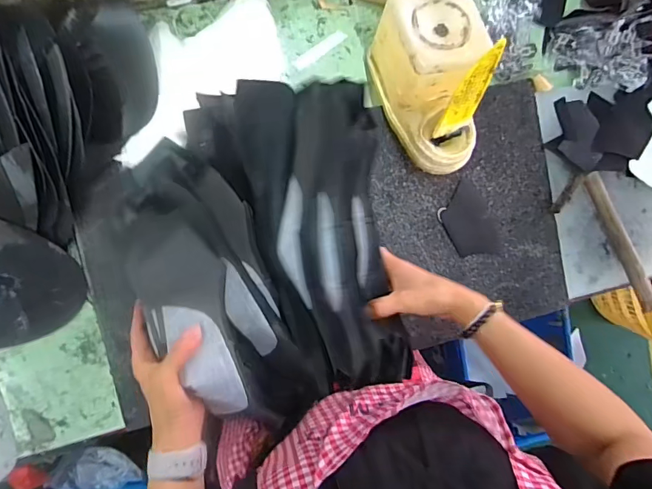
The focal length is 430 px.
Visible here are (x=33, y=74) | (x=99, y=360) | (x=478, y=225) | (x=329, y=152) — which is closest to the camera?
(x=329, y=152)

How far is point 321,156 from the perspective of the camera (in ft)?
1.346

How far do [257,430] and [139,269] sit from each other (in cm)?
28.9

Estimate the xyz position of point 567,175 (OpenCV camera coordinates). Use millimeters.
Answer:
(346, -98, 631)

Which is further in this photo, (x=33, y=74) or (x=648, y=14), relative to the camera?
(x=648, y=14)

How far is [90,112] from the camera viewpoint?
1.684 ft

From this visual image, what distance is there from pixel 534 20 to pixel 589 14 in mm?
83

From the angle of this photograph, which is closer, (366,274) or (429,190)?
(366,274)

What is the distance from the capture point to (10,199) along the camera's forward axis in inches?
18.29

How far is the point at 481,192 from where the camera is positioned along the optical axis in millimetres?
621

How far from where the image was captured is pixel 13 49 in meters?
0.460

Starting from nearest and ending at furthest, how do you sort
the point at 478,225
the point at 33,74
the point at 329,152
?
the point at 329,152
the point at 33,74
the point at 478,225

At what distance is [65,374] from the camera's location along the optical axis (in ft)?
1.813

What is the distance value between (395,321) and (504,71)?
0.399 m

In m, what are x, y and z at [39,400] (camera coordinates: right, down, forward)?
(-0.374, 0.204, 0.548)

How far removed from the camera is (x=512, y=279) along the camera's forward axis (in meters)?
0.640

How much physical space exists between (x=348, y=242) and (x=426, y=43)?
244mm

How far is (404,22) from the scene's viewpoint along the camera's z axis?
488 millimetres

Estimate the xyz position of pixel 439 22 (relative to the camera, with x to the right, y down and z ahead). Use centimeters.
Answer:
(13.1, -25.8, 50.6)

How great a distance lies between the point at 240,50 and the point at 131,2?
13.8 centimetres

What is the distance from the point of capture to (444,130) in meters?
0.538

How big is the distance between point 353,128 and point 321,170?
49mm

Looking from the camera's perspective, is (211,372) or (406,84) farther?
(406,84)
